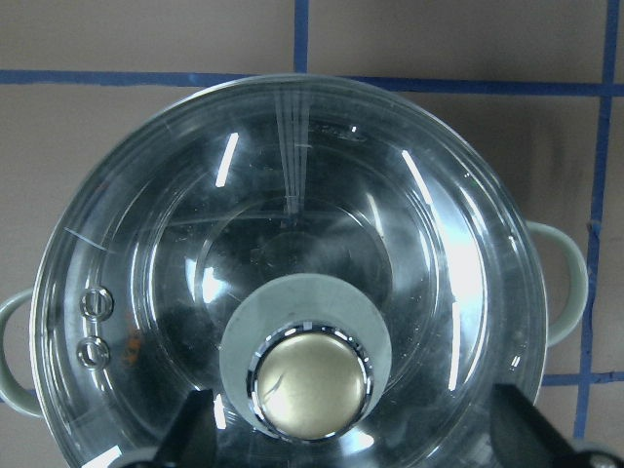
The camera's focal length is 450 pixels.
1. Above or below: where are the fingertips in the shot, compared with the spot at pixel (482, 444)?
above
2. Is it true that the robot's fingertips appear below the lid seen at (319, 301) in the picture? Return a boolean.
true
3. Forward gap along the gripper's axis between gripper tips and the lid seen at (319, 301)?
2.1 centimeters
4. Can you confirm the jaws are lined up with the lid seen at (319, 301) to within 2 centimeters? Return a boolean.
false
